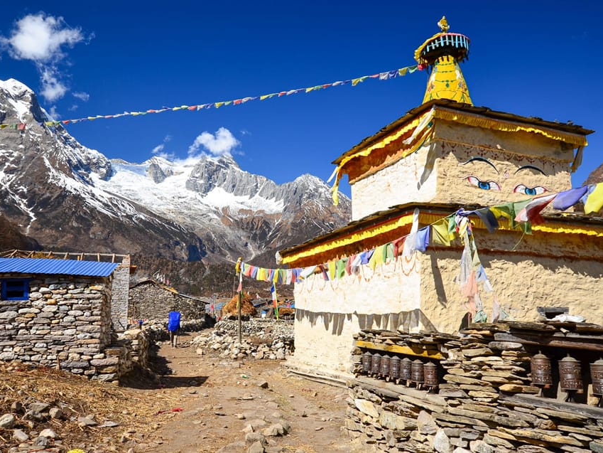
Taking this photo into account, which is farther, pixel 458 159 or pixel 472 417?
pixel 458 159

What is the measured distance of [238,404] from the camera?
10.7m

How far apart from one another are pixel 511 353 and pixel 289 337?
1772 centimetres

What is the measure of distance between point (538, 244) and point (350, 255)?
4.47m

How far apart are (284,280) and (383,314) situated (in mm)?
4777

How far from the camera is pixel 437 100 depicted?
10.8 m

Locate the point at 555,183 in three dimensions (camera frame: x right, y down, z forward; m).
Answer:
(6.86, -1.17, 12.09)

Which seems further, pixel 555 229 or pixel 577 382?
pixel 555 229

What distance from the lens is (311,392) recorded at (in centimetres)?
1227

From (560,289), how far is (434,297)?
3.15 metres

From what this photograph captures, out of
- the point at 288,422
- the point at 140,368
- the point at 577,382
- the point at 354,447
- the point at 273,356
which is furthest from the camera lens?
the point at 273,356

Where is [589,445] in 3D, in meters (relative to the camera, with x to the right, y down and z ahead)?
(2.94, 2.23, 4.56)

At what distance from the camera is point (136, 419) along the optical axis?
9.10 metres

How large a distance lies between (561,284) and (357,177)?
6.35m

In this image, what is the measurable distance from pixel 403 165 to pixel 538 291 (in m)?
4.50

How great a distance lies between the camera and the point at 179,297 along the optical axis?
39.2 metres

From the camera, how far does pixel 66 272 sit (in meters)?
11.6

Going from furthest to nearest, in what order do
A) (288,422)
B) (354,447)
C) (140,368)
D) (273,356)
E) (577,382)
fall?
(273,356)
(140,368)
(288,422)
(354,447)
(577,382)

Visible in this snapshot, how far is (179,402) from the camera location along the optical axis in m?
11.1

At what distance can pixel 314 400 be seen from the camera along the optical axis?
1155cm

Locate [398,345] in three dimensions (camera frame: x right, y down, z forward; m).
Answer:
(1.56, 1.93, 7.14)

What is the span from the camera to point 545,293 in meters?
9.94

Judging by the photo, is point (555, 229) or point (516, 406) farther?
point (555, 229)
